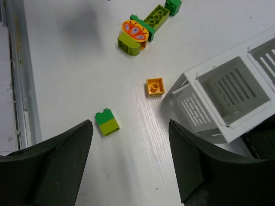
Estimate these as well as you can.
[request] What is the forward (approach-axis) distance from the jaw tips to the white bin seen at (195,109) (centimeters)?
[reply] around 8.3 cm
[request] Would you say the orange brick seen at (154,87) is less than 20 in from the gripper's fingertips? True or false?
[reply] true
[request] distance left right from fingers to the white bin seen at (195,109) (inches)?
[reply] right: 3.9 in
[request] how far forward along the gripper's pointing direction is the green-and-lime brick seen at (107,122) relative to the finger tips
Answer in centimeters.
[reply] around 8.6 cm
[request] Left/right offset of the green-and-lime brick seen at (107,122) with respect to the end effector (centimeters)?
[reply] left: 4.9 cm
